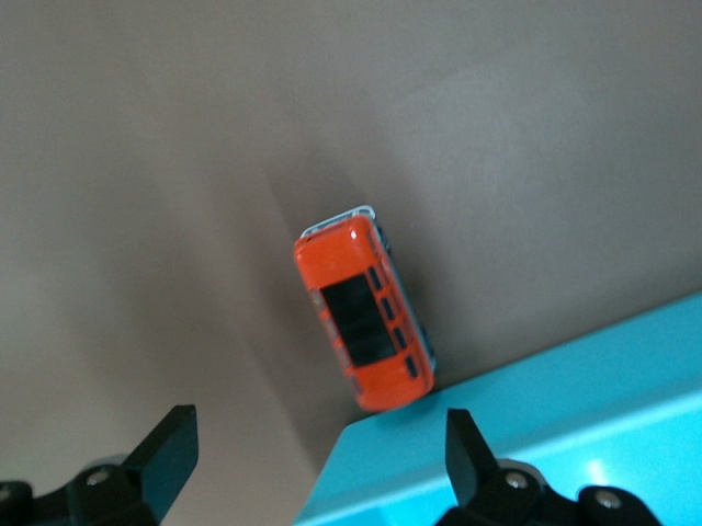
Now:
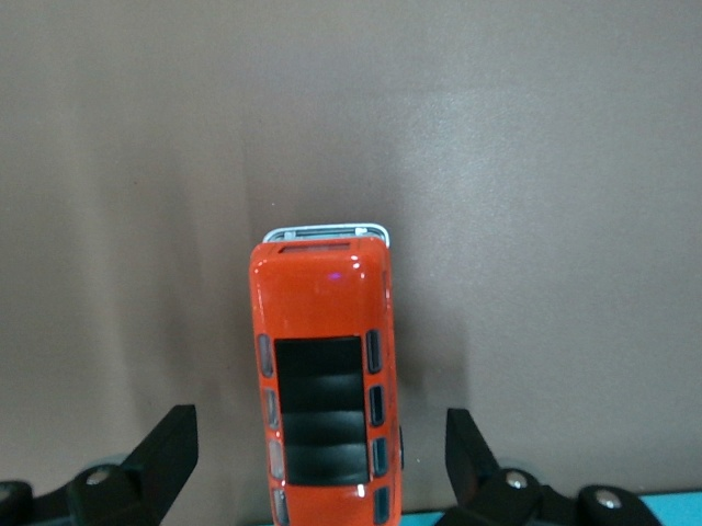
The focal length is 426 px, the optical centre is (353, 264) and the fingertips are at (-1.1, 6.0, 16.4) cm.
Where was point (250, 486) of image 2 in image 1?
[345, 396]
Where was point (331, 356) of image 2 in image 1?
[352, 288]
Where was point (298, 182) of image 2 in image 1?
[311, 196]
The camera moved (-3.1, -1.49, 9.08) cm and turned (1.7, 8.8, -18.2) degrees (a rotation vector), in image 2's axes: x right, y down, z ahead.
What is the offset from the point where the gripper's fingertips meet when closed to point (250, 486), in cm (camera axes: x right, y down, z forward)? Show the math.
In image 1: (345, 396)
Lens distortion: small
Corrected for the turn = (345, 396) rotated by (-1.7, -8.8, 18.2) degrees = (235, 393)
Disparity in y = 393 - 486 = -93 px
Pixels from centre = 393 - 264 = 129 px
Depth = (focal length * move down - pixels from centre * move ahead) / disparity = (426 * (-1.49) - 129 * 9.08) / (-93) = (-634.74 - 1171.32) / (-93) = -1806.06 / (-93) = 19.4 cm
Right of the camera = (x - centre x) * depth / focal length = (250 - 353) * 19.4 / 426 = -4.7 cm
Down from the camera = (y - centre y) * depth / focal length = (486 - 264) * 19.4 / 426 = 10.1 cm
Offset = (right, down, depth) - fingertips = (-4.7, 10.1, 19.4) - (-1.1, 6.0, 16.4) = (-3.6, 4.1, 3.0) cm
Would closing now pinch that exact spot? no
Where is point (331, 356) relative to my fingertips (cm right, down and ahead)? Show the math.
In image 1: (352, 288)
Lens distortion: small
Corrected for the turn = (352, 288) rotated by (-1.7, -8.8, 18.2) degrees = (277, 289)
Disparity in y = 289 - 356 = -67 px
Pixels from centre = 289 - 264 = 25 px
Depth = (focal length * move down - pixels from centre * move ahead) / disparity = (426 * (-1.49) - 25 * 9.08) / (-67) = (-634.74 - 227) / (-67) = -861.74 / (-67) = 12.9 cm
Right of the camera = (x - centre x) * depth / focal length = (331 - 353) * 12.9 / 426 = -0.7 cm
Down from the camera = (y - centre y) * depth / focal length = (356 - 264) * 12.9 / 426 = 2.8 cm
Offset = (right, down, depth) - fingertips = (-0.7, 2.8, 12.9) - (-1.1, 6.0, 16.4) = (0.4, -3.2, -3.5) cm
Would closing now pinch that exact spot? no
